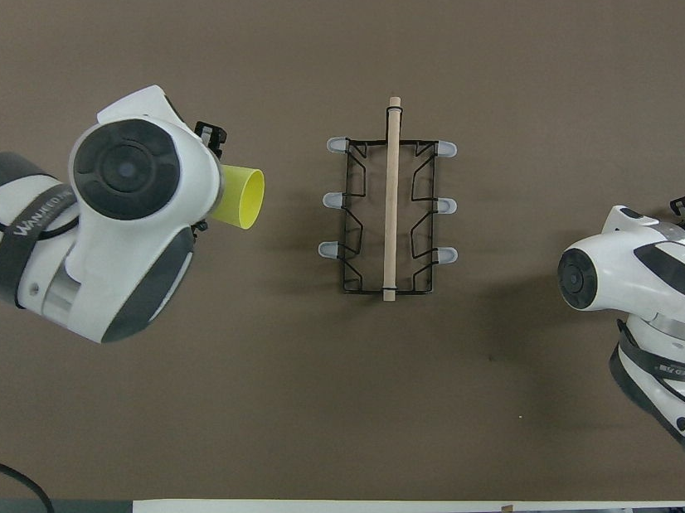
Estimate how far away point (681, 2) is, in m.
0.891
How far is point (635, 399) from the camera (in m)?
0.623
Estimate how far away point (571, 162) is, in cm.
86.9
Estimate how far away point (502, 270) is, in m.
0.846
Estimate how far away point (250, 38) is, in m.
0.890
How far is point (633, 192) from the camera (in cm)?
86.0
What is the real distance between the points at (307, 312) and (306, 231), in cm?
12.0
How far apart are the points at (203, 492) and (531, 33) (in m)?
0.842
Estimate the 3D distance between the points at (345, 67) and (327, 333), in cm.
40.8
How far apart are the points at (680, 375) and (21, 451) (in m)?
0.875
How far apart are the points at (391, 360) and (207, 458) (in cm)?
29.8
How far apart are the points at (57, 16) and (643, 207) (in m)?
0.949
